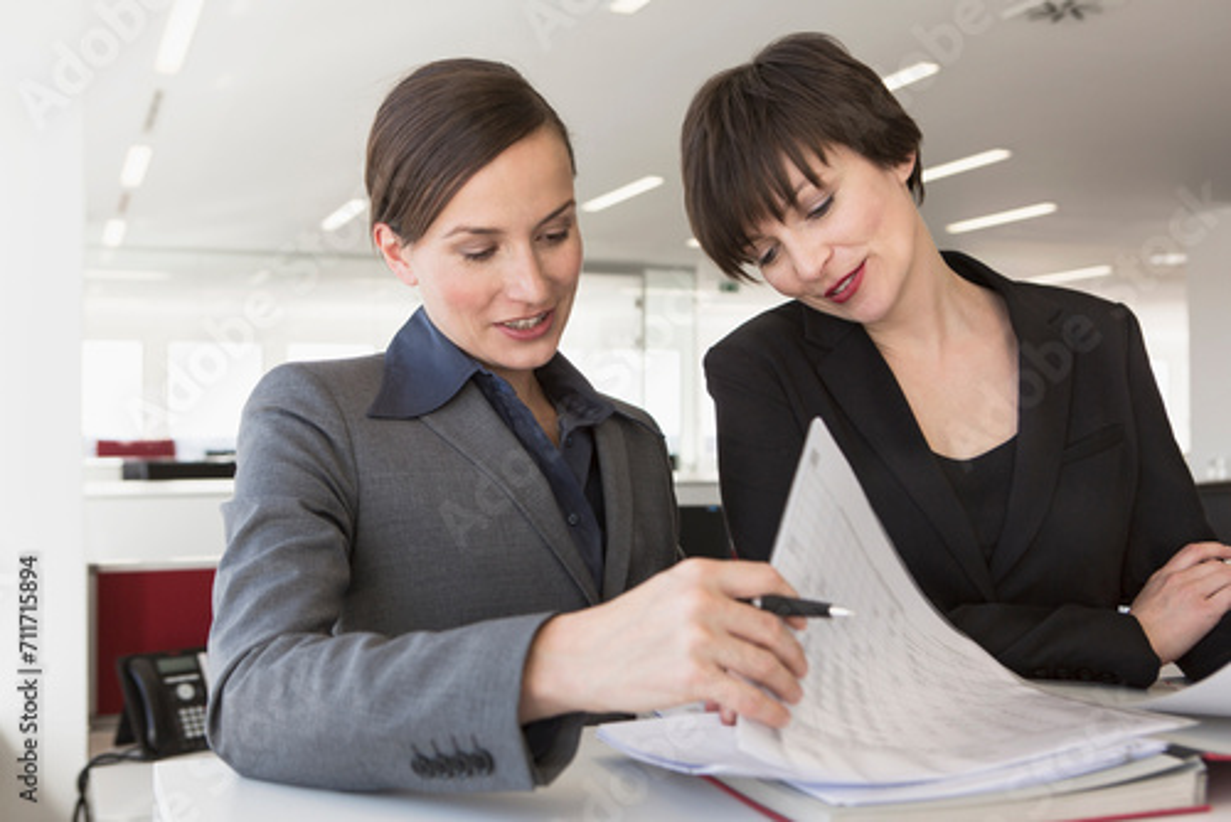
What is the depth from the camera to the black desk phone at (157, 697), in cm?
247.3
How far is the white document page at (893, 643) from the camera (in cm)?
75.1
